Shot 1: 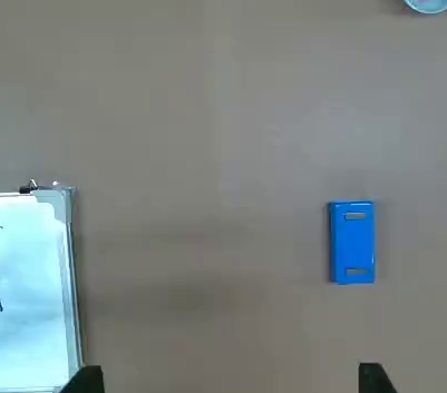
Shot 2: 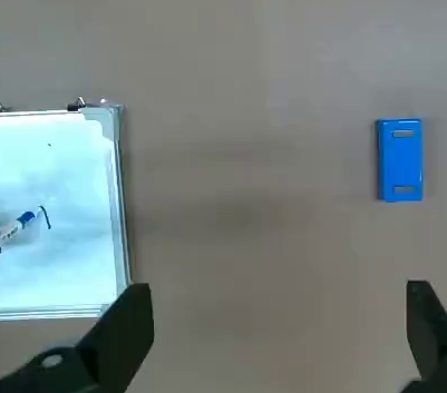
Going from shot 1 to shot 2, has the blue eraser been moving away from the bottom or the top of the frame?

the bottom

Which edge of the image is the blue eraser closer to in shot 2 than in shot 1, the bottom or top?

top

